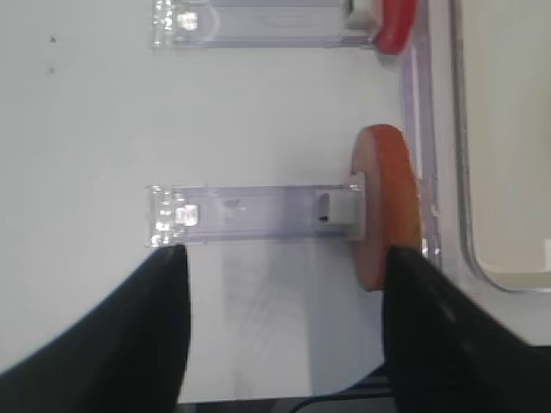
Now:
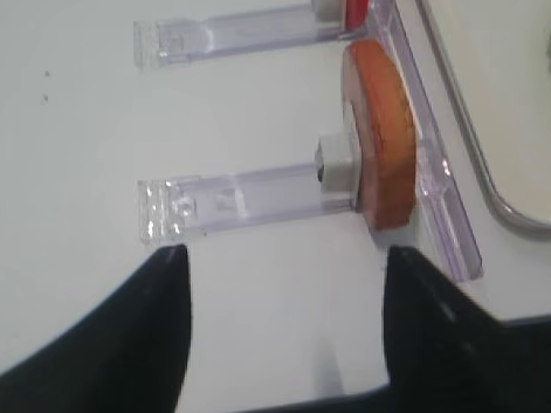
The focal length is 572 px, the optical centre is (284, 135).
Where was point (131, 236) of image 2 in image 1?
[139, 237]
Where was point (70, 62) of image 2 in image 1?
[78, 27]
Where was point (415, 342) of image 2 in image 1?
on the gripper
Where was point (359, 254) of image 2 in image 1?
[343, 283]
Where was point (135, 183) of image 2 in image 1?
[142, 186]
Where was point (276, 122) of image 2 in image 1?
[286, 135]
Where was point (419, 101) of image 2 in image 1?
[426, 135]
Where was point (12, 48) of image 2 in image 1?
out of view
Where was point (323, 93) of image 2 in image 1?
[336, 109]
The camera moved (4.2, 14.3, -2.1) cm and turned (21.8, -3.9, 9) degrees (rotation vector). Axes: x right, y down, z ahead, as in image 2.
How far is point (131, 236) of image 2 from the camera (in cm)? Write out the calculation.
Same point in image 1: (139, 237)
Lens distortion: small
Without the rotation = (139, 237) rotated by (-21.8, 3.9, -9) degrees = (199, 510)
Parallax in y = 510 − 236 = 274 px
Pixels from centre = 510 − 135 = 375 px
Depth = (focal length × move down − pixels from centre × move ahead) / parallax = (572 × 14.3 − 375 × (-2.1)) / 274 = (8179.6 − (-787.5)) / 274 = 8967.1 / 274 = 32.7 cm
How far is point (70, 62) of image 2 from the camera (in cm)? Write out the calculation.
Same point in image 1: (78, 27)
Lens distortion: small
Without the rotation = (78, 27) rotated by (-21.8, 3.9, -9) degrees = (122, 277)
Parallax in y = 277 − 62 = 215 px
Pixels from centre = 277 − 135 = 142 px
Depth = (focal length × move down − pixels from centre × move ahead) / parallax = (572 × 14.3 − 142 × (-2.1)) / 215 = (8179.6 − (-298.2)) / 215 = 8477.8 / 215 = 39.4 cm
